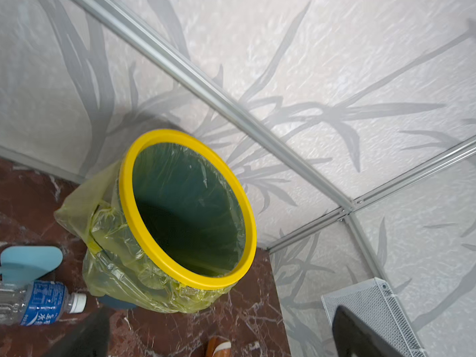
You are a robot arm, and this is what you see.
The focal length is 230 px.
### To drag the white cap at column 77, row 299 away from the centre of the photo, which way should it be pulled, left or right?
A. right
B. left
B.

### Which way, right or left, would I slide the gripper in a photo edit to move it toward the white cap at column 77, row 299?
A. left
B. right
A.

